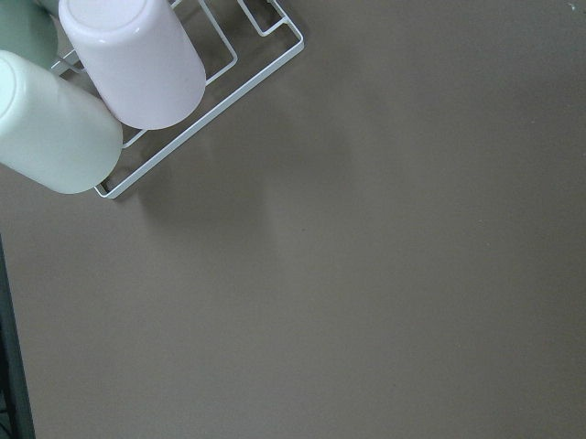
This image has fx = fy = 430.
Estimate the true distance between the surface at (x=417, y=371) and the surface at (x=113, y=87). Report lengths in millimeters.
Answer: 314 mm
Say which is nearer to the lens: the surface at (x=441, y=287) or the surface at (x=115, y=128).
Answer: The surface at (x=115, y=128)
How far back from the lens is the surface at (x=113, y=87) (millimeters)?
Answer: 262 mm
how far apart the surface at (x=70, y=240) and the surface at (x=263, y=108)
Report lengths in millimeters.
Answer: 218 mm
